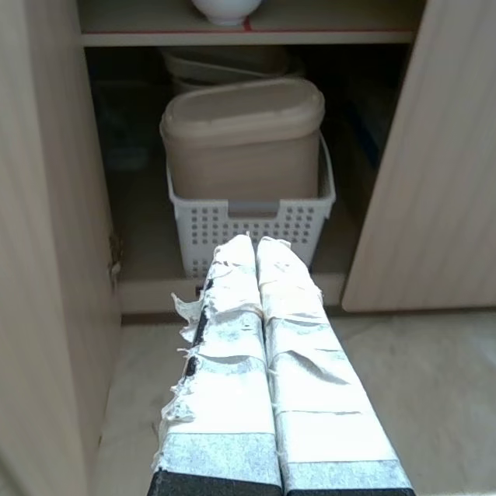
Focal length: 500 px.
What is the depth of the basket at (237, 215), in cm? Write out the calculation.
True size ≈ 24.8 cm
Edge pixels: (177, 226), (334, 198)
Apparent size = √((334 - 177)² + (226 - 198)²) = 159 px
Depth = focal length × true size / apparent size = 500 × 24.8 / 159 = 78.0 cm
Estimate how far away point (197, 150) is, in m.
0.730
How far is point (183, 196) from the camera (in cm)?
80.0
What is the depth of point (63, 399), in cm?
57.6
